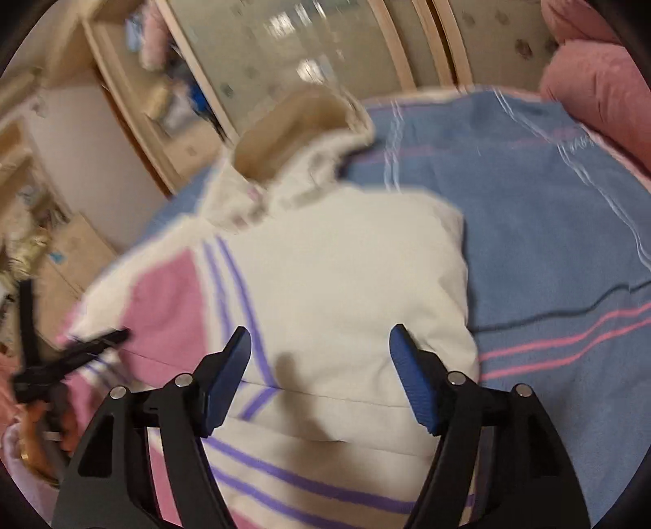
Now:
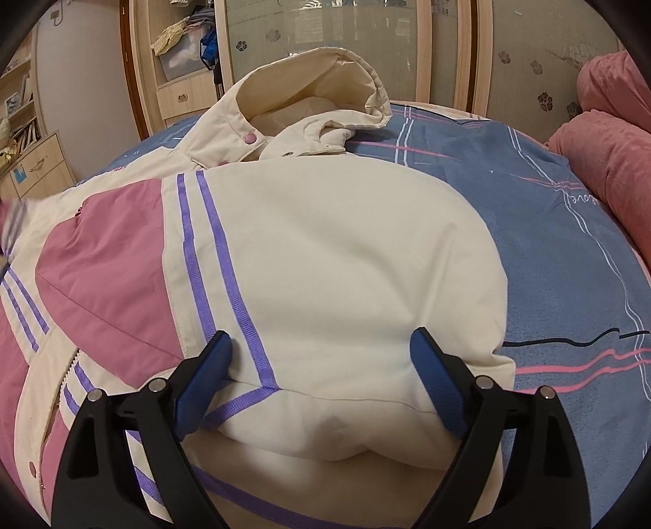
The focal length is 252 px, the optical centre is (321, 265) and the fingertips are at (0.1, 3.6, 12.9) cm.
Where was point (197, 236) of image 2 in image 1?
[227, 291]
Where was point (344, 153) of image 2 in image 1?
[334, 189]
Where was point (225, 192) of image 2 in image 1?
[240, 255]
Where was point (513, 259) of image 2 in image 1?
[505, 242]
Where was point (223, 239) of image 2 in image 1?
[248, 291]
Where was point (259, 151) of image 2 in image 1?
[265, 203]
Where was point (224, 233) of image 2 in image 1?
[247, 286]
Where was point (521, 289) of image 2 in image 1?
[513, 270]
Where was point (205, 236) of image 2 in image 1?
[233, 290]
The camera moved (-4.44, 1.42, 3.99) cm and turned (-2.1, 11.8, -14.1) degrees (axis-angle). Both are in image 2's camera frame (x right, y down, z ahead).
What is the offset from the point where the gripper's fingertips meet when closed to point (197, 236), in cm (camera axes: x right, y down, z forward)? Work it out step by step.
In image 1: (227, 291)
Lens distortion: too large to triangulate
Estimated depth ≈ 14.7 cm
Right of the camera ≈ -8.0 cm
Down from the camera ≈ -1.9 cm
Offset = (right, down, depth) - fingertips = (-8.0, -1.9, 14.7) - (0.1, 3.6, 12.9) = (-8.1, -5.5, 1.8) cm
If I closed now, would that point be between the fingertips? no
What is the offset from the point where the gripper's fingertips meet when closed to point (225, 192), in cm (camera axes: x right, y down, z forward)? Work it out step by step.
In image 1: (240, 255)
Lens distortion: too large to triangulate
Estimated depth ≈ 17.0 cm
Right of the camera ≈ -7.1 cm
Down from the camera ≈ -5.4 cm
Offset = (right, down, depth) - fingertips = (-7.1, -5.4, 17.0) - (0.1, 3.6, 12.9) = (-7.2, -9.0, 4.1) cm
If I closed now, would that point be between the fingertips? no
